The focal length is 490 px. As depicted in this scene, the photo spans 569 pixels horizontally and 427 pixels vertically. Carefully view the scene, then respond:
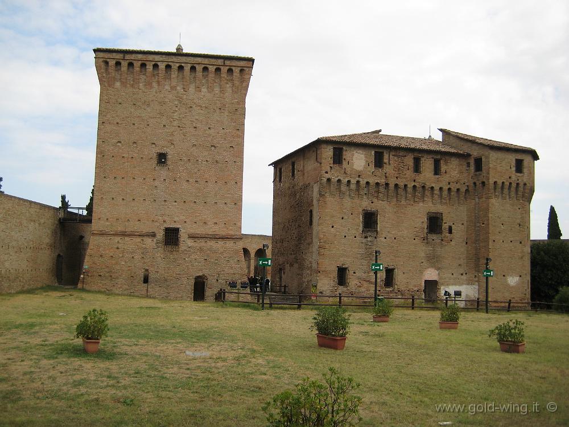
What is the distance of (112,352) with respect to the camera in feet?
35.4

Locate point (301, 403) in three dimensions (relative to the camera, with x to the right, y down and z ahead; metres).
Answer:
(0.18, 2.03, 5.28)

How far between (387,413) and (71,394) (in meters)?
4.93

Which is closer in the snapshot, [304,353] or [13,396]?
[13,396]

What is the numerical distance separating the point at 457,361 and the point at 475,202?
73.4ft

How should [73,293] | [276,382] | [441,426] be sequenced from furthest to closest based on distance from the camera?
[73,293]
[276,382]
[441,426]

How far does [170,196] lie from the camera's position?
85.3 feet

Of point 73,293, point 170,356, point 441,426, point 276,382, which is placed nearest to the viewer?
point 441,426

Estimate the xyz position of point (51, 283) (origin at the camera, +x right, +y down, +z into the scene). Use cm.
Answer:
(-1264, 381, 2672)

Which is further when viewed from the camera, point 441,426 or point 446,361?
point 446,361

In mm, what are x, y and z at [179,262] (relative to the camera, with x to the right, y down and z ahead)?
(-5458, 2529, 25609)

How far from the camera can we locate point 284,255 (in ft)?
111

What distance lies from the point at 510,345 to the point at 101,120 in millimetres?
22283

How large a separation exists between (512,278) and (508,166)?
711cm

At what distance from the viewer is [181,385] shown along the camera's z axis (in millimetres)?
8523

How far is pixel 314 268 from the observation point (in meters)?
28.5

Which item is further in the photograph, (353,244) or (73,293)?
(353,244)

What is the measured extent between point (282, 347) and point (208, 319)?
5.36 metres

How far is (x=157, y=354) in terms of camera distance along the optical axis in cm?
1084

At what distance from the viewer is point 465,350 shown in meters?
12.8

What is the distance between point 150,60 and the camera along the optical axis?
26484mm

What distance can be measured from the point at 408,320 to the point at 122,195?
15.7 m

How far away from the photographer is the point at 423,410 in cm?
770
